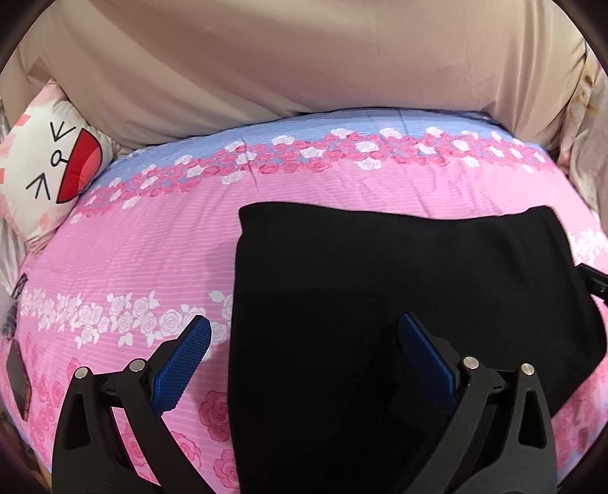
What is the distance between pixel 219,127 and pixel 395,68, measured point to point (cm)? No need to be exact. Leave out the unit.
37
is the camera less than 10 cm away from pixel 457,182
Nope
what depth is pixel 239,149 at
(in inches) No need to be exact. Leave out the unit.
15
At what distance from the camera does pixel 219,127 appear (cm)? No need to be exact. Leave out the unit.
43
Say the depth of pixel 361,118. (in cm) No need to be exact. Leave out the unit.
40
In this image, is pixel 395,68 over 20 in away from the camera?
Nope
